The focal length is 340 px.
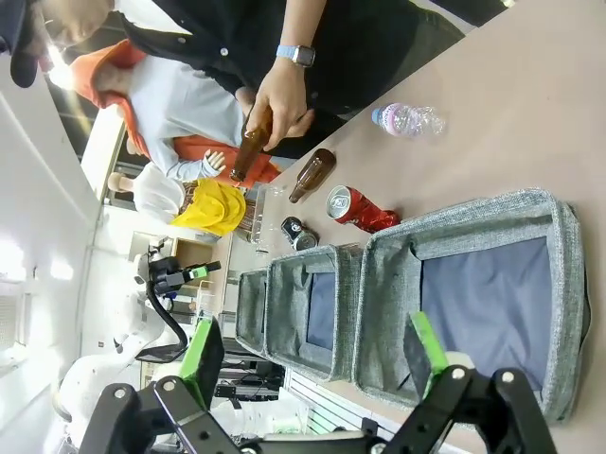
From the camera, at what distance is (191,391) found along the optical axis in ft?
0.35

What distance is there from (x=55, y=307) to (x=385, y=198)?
4178mm

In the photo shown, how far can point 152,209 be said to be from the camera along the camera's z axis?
2.44 meters

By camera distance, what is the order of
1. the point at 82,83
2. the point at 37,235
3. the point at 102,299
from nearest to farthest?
1. the point at 82,83
2. the point at 37,235
3. the point at 102,299

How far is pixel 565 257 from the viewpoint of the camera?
219 millimetres

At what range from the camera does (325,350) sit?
66.2 cm

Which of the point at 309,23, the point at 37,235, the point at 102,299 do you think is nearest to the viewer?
the point at 309,23

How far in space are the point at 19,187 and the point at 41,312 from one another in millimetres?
1434

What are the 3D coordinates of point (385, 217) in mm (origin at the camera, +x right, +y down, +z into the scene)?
(129, -27, 528)

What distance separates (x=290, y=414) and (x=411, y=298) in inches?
28.23

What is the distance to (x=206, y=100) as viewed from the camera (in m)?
1.14

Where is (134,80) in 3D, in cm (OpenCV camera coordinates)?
(-63.2, -57.5, 108.9)

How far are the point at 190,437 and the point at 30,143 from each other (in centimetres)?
327.2

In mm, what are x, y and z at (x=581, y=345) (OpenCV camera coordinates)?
(247, 99, 221)

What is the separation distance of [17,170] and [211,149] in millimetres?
2164

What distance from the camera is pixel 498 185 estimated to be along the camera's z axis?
37.2 centimetres

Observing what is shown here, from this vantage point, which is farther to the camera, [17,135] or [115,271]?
[115,271]

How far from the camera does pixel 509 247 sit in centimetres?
33.4

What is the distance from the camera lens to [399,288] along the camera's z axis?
481 mm

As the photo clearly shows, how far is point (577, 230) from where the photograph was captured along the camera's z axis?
227 mm

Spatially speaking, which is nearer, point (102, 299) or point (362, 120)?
point (362, 120)

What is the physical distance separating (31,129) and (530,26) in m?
3.29
